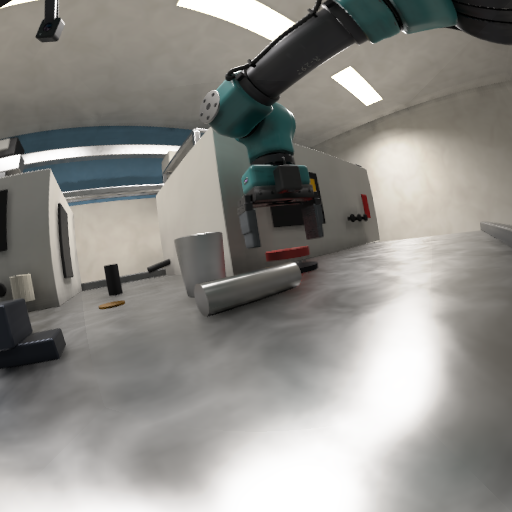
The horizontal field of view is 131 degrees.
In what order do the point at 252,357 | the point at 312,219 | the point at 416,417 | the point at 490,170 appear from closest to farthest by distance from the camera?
the point at 416,417 → the point at 252,357 → the point at 312,219 → the point at 490,170

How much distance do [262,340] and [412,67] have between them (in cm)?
402.0

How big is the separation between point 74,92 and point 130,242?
7.443 ft

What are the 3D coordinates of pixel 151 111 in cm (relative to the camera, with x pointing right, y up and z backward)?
(-157.1, 217.2, -261.7)

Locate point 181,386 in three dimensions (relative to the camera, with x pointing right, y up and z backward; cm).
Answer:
(-2.7, -4.8, -7.0)

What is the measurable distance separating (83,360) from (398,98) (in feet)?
15.584

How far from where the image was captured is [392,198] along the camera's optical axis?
148.40 inches

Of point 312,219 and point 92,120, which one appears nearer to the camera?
point 312,219

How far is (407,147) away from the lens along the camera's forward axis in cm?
326.4

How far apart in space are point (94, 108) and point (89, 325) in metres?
3.507

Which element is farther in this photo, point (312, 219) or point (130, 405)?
point (312, 219)

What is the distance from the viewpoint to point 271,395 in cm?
6.0

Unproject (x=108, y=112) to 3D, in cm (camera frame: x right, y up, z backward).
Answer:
(-212.7, 206.9, -225.8)

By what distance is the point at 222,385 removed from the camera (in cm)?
6.9

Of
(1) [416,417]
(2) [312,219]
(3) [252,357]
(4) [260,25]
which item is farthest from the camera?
(4) [260,25]

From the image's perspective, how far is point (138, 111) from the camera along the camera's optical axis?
2.509 m

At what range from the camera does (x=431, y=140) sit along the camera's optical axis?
9.314ft

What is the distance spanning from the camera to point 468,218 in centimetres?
260.7

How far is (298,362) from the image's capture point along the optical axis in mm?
78

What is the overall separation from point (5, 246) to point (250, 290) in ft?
1.505

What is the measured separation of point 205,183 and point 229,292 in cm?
32.6

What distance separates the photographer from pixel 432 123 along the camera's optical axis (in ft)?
8.893

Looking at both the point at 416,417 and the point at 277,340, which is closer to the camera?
the point at 416,417
